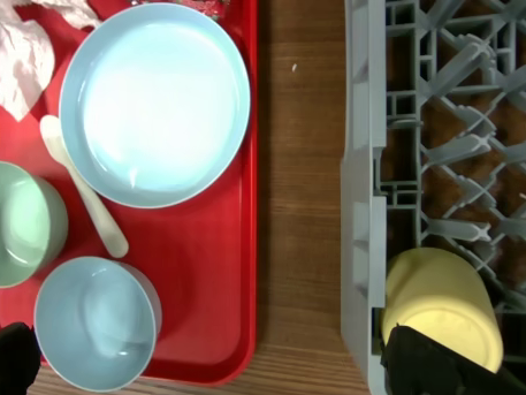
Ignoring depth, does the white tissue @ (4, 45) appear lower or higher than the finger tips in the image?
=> In the image, the white tissue @ (4, 45) appears higher than the finger tips.
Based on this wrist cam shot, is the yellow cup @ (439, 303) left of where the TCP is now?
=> No
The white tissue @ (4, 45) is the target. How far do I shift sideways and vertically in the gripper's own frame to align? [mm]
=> It's 208 millimeters left and 64 millimeters up in the gripper's frame.
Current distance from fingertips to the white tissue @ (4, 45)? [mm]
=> Looks like 395 millimeters.
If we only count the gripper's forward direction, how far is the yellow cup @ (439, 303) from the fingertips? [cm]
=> Roughly 9.3 centimeters ahead of the tips.
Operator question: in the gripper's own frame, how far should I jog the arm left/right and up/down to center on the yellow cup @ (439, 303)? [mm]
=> Aligning the claw with the yellow cup @ (439, 303) in the gripper's own frame takes 126 millimeters right and 62 millimeters down.
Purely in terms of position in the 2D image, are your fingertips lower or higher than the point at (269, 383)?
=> In the 2D image, the fingertips appear higher than the point at (269, 383).
